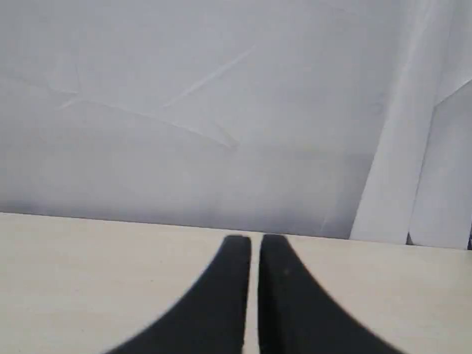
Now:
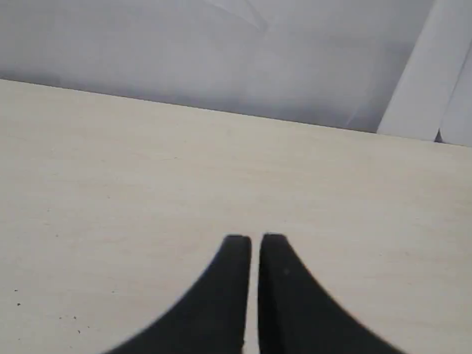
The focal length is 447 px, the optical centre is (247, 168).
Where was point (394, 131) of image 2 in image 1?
[366, 237]
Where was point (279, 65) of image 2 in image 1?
[251, 181]
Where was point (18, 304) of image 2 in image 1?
out of view
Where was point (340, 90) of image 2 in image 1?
[310, 200]
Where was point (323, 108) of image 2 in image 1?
[296, 218]
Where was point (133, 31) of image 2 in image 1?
[111, 158]
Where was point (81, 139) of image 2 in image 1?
[57, 269]
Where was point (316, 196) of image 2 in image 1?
hidden
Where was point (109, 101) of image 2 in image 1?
[86, 225]
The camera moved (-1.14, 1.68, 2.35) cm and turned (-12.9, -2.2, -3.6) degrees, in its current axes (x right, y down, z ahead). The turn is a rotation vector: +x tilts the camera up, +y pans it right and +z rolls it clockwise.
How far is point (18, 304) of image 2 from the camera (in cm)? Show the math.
Match in image 1: out of view, so can't triangulate
Depth ~ 32.9 cm
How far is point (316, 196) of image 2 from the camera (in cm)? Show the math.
Match in image 1: hidden, so can't triangulate
Depth ~ 53.5 cm
